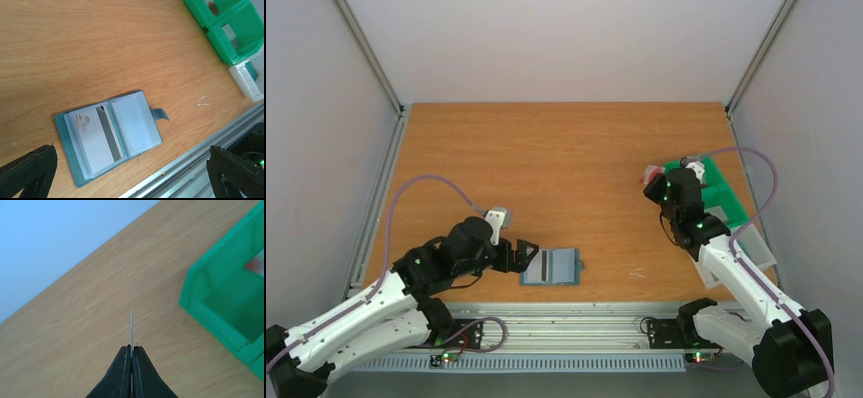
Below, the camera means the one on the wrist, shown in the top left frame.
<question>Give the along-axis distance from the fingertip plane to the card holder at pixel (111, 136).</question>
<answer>12.3 cm</answer>
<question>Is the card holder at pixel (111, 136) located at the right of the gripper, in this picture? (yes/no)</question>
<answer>no</answer>
